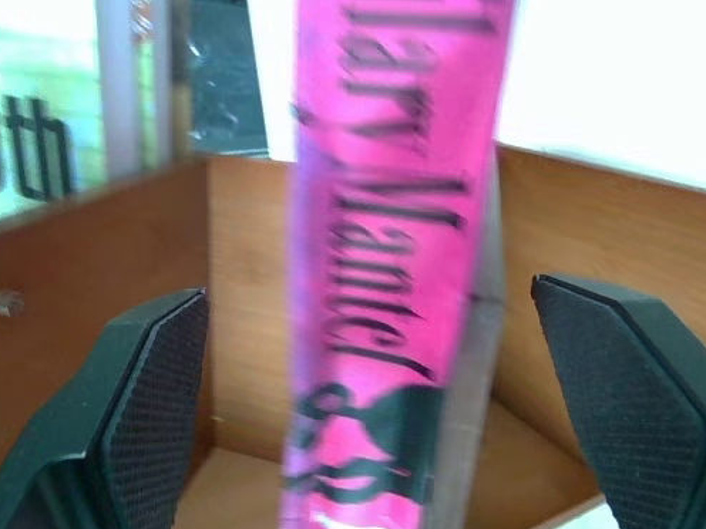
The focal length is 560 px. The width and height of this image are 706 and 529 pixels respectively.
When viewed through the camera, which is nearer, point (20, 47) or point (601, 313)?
point (601, 313)

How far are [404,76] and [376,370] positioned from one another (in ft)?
0.17

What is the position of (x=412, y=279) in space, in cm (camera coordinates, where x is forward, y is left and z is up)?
(9.7, -1.0, -0.3)

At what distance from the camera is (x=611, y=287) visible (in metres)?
0.09

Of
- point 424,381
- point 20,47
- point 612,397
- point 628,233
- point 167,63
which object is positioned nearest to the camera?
point 612,397

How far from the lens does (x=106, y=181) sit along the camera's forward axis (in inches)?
7.66

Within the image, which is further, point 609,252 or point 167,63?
point 609,252

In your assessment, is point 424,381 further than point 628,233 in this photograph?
No

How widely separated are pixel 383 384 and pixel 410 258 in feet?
0.08

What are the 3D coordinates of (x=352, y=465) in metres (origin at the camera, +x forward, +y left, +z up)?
(0.111, 0.000, -0.040)

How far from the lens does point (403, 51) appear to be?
8.3cm

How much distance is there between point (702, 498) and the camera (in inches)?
2.61

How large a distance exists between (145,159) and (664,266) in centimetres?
23.6

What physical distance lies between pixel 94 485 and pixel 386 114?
0.210ft

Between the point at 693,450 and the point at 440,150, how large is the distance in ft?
0.17

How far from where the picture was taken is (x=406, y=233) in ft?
0.31

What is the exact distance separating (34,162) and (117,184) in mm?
30

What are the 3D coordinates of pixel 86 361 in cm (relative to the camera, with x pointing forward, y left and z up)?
(7.3, 3.6, -1.3)

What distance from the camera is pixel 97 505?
6.2cm

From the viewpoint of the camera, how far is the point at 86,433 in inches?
2.46

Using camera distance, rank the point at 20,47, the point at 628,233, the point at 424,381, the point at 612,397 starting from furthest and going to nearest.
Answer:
the point at 628,233 → the point at 20,47 → the point at 424,381 → the point at 612,397

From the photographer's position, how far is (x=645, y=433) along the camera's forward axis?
0.07m

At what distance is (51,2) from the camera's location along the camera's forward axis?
0.17 m
